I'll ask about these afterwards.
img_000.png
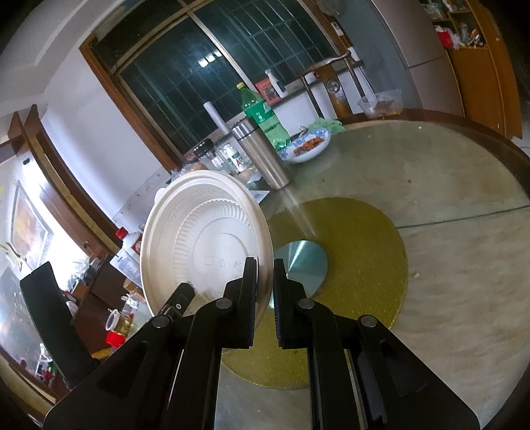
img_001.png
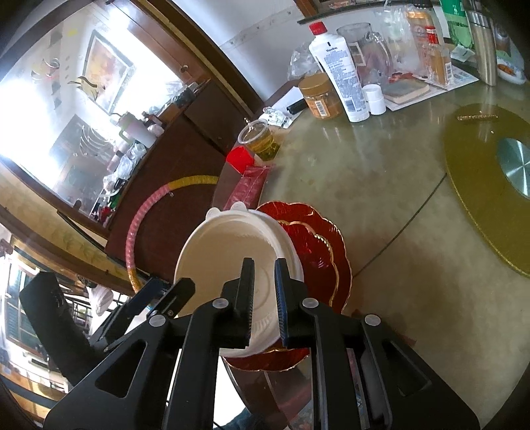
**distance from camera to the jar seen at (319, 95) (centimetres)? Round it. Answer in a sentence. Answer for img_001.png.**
Seen from the camera, the jar seen at (319, 95) lies at a depth of 31 cm.

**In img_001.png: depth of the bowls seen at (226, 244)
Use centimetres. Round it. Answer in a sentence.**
Measured from the camera, the bowls seen at (226, 244) is 22 cm away.

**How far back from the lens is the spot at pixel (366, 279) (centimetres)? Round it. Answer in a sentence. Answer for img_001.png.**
The range from the camera to the spot at pixel (366, 279) is 22 cm.

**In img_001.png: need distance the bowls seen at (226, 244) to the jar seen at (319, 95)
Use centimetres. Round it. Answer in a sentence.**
The estimated distance from the jar seen at (319, 95) to the bowls seen at (226, 244) is 30 cm.

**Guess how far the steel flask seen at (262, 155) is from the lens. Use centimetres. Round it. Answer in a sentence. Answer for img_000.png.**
The range from the camera to the steel flask seen at (262, 155) is 47 cm.

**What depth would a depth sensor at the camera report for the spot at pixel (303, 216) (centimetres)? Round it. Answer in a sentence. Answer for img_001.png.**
The z-distance from the camera to the spot at pixel (303, 216) is 23 cm.

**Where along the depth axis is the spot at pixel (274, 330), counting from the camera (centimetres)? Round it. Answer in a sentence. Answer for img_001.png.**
The camera is separated from the spot at pixel (274, 330) by 15 cm.

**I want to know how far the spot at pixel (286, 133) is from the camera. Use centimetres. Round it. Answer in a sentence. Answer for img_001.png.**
Looking through the camera, the spot at pixel (286, 133) is about 45 cm away.

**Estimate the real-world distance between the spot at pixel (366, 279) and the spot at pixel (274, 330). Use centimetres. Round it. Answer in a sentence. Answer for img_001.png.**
The real-world distance between the spot at pixel (366, 279) and the spot at pixel (274, 330) is approximately 14 cm.

